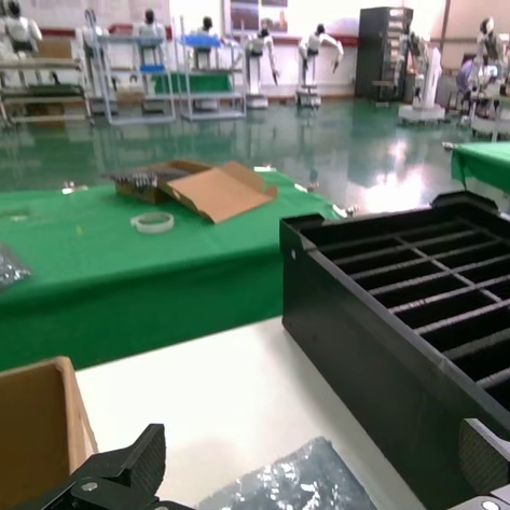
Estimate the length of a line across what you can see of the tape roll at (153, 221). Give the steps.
Physical size ~ 9.6 cm
Edge pixels: (131, 223), (174, 223)
Size in the image = 174 - 131 = 43 px
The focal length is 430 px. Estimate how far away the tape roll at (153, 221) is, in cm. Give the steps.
Depth = focal length * physical size / size in the image = 430 * 9.6 / 43 = 96.0 cm
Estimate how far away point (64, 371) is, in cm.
28.7
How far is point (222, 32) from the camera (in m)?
6.91
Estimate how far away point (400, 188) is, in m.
3.64
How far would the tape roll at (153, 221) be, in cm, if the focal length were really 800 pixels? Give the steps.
Depth = focal length * physical size / size in the image = 800 * 9.6 / 43 = 178.6 cm
